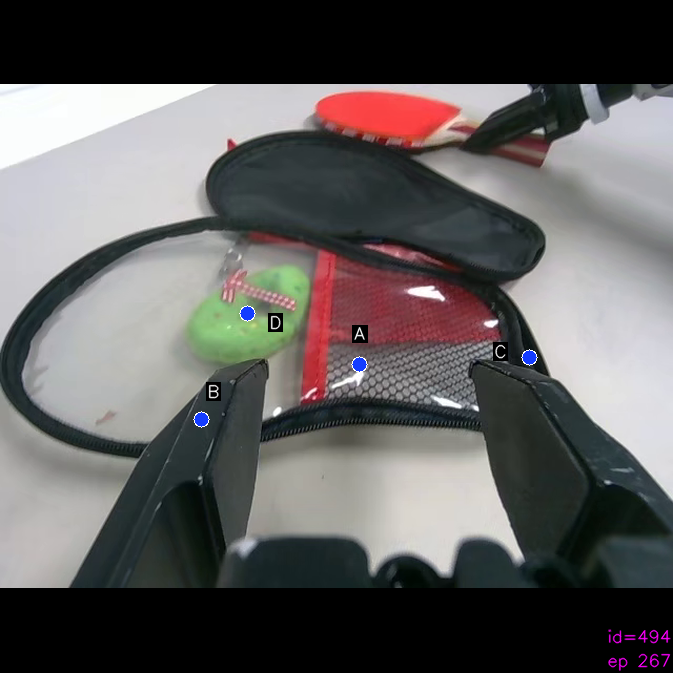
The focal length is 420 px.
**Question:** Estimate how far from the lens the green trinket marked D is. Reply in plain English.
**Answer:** I'd say 20.3cm.

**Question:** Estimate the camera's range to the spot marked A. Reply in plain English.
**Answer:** Its depth is about 18.6cm.

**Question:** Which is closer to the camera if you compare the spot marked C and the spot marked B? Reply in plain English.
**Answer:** The nearer one is the spot marked B.

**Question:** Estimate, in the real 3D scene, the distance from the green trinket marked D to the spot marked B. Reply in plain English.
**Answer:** 13.8cm

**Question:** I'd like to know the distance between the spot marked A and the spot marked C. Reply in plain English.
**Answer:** 8.7cm or so.

